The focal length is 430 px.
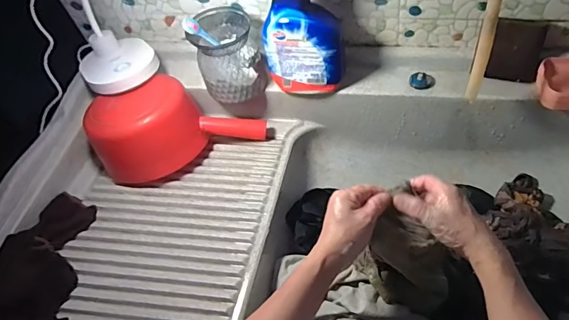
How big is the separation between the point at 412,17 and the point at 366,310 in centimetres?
46.8

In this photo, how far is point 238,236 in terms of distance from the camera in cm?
64.8

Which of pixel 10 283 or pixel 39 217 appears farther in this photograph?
pixel 39 217

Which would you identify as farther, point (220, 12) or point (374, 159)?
point (374, 159)

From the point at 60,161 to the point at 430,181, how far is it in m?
0.592

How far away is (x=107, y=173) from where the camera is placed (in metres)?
0.787

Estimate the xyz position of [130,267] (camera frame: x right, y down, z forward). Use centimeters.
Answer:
(-21.6, 15.4, 64.3)

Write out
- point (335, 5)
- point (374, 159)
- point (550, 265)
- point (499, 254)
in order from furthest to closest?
point (374, 159)
point (335, 5)
point (550, 265)
point (499, 254)

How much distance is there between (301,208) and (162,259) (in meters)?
0.240

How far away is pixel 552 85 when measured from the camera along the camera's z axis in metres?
0.641

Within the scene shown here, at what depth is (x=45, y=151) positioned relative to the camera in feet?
2.436

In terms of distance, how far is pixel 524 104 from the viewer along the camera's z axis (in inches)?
25.94

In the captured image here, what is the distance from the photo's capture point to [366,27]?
28.32 inches

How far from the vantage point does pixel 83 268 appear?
25.70 inches

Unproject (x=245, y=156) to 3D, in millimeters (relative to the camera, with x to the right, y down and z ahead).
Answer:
(-65, -6, 768)

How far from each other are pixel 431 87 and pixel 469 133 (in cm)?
11.4

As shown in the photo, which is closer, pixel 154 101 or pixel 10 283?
pixel 10 283

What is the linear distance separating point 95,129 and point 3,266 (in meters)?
0.227

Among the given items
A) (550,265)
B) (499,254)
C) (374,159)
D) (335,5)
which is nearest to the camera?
(499,254)

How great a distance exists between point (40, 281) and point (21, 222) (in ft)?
0.374

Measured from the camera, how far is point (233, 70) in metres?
0.709

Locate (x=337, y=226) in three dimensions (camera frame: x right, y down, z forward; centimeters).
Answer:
(6.4, 7.9, 50.0)

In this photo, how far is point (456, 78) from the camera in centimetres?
71.0
